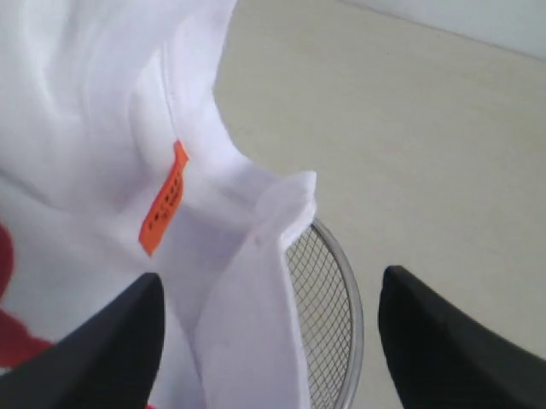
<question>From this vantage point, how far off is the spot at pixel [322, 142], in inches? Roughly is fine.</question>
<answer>16</answer>
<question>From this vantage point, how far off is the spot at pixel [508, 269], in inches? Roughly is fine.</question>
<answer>11</answer>
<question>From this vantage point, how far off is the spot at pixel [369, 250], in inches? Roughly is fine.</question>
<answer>13</answer>
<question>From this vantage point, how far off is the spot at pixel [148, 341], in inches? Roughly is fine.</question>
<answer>4</answer>
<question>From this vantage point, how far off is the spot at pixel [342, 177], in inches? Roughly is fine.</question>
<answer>14</answer>
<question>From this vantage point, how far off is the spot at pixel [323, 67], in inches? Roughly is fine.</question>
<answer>18</answer>
